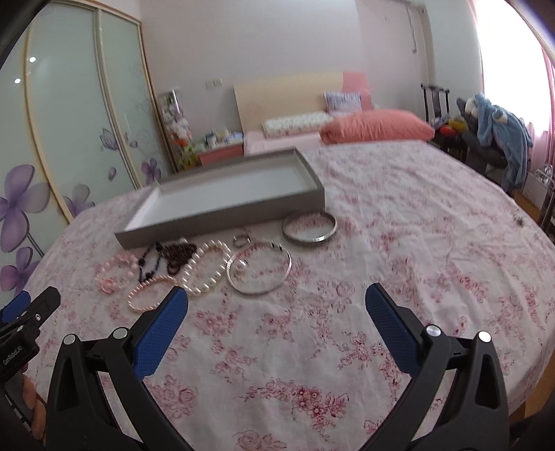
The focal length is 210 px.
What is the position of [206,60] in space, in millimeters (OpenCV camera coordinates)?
(-743, -1727, 1667)

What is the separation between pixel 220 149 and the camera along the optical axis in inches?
75.79

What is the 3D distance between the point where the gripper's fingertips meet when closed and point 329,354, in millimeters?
71

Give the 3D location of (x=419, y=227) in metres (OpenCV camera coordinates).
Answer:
(0.177, 0.003, 0.223)

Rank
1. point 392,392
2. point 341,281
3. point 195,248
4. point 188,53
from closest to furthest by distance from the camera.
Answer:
point 392,392, point 341,281, point 195,248, point 188,53

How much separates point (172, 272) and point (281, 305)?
138 mm

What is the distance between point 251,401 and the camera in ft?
0.368

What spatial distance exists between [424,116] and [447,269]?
322.6cm

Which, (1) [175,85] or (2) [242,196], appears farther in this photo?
(1) [175,85]

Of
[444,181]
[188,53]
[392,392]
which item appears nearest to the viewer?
[392,392]

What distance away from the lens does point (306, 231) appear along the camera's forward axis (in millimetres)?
255

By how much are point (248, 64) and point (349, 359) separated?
2444 mm

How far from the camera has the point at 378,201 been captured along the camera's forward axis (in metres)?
0.282

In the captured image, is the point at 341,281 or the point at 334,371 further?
the point at 341,281

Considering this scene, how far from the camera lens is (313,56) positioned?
1.763 m

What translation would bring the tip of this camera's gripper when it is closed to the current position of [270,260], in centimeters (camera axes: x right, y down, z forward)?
(-0.8, 0.1, 9.8)

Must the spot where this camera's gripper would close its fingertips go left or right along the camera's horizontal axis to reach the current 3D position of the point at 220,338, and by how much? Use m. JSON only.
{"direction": "left", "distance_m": 0.049}

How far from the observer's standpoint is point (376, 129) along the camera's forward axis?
42.16 inches

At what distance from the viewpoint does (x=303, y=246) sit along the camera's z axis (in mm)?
235

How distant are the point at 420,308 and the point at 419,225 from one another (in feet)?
0.403

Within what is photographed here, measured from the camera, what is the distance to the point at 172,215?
0.346 meters

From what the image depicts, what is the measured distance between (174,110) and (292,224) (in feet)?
7.091

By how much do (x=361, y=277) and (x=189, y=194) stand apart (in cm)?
35.2

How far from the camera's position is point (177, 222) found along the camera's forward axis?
10.50 inches

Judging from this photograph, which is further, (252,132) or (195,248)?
(252,132)

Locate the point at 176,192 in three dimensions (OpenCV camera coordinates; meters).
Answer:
(-0.215, -0.069, 0.419)

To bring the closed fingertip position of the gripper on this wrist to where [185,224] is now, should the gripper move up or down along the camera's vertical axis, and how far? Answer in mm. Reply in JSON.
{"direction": "up", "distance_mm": 37}
